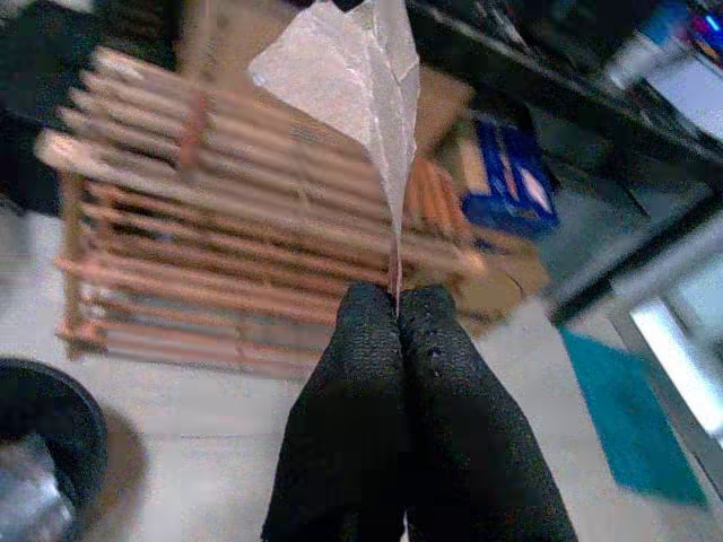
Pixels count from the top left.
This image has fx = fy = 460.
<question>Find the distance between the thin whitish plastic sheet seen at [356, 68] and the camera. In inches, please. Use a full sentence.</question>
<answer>Along the camera's viewing axis, the thin whitish plastic sheet seen at [356, 68] is 4.3 in out.</answer>
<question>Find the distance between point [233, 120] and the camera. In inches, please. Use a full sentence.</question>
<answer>Along the camera's viewing axis, point [233, 120] is 25.5 in out.</answer>
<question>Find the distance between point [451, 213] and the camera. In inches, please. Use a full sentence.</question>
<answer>Along the camera's viewing axis, point [451, 213] is 28.2 in out.</answer>
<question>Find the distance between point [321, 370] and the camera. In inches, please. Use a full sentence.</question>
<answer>Along the camera's viewing axis, point [321, 370] is 2.7 in out.</answer>
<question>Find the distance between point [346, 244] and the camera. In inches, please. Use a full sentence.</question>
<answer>Along the camera's viewing axis, point [346, 244] is 23.6 in out.</answer>
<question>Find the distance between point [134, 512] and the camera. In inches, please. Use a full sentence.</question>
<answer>Along the camera's viewing axis, point [134, 512] is 27.1 in out.</answer>
